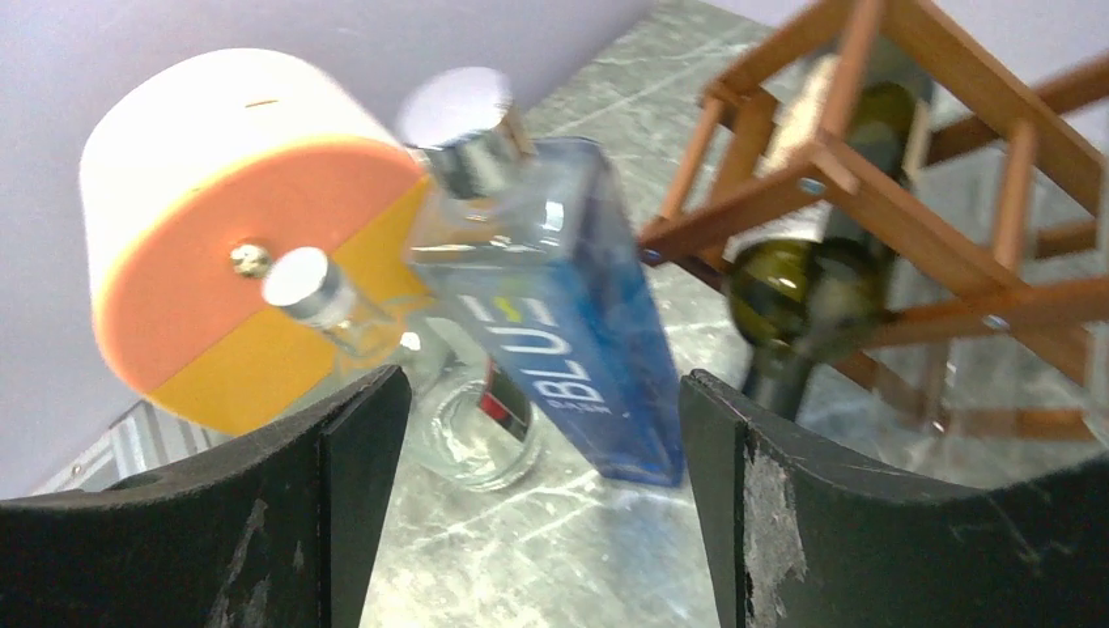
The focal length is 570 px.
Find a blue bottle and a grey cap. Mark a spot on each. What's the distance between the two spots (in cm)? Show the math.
Blue bottle: at (521, 241), depth ≈ 17.1 cm
Grey cap: at (459, 124), depth ≈ 15.4 cm
Difference in the image plane ≈ 3.3 cm
Depth difference = 17.1 - 15.4 = 1.7 cm
Distance = √(difference in the image plane² + depth difference²) = √(3.3² + 1.7²) = 3.7 cm
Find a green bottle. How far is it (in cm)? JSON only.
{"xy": [806, 284], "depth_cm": 25.4}
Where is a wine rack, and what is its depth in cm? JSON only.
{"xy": [999, 306], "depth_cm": 23.1}
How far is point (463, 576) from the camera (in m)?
0.40
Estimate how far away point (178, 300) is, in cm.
31.4
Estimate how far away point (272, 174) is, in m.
0.31
